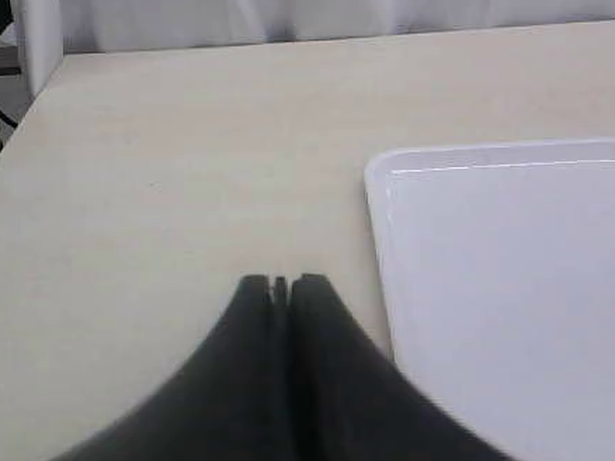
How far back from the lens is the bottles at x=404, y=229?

not in the image

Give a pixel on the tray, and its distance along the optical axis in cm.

x=548, y=315, 36.7 centimetres

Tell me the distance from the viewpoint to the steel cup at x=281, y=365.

no steel cup visible

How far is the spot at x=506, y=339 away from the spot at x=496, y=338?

0.5 centimetres

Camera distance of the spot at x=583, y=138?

50.1 centimetres

